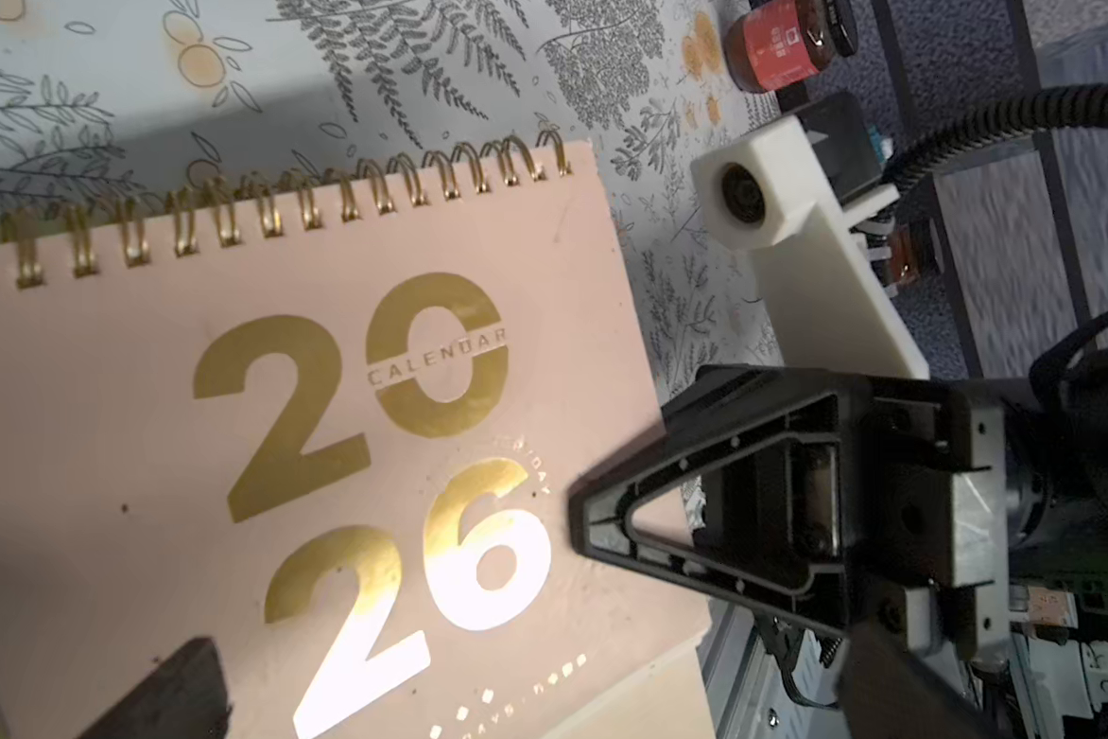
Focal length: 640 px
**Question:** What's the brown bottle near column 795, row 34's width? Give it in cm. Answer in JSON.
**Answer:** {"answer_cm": 5.9}

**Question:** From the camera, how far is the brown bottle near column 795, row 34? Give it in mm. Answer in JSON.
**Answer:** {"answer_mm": 475}

